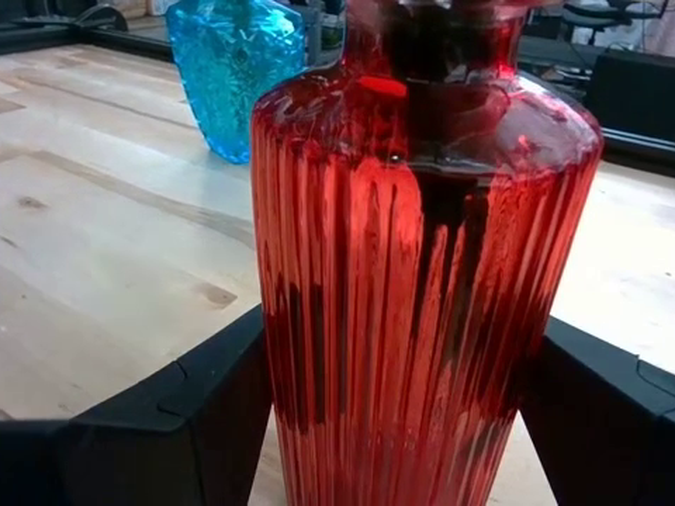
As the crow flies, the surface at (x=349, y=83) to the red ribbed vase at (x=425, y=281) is 3.0 cm.
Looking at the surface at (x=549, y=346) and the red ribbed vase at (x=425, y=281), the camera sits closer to the red ribbed vase at (x=425, y=281).
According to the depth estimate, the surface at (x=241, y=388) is 7.8 cm from the camera.
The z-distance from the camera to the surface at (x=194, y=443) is 6.2 cm.
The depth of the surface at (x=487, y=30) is 5.8 cm.
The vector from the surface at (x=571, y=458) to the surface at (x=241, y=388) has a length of 5.8 cm.
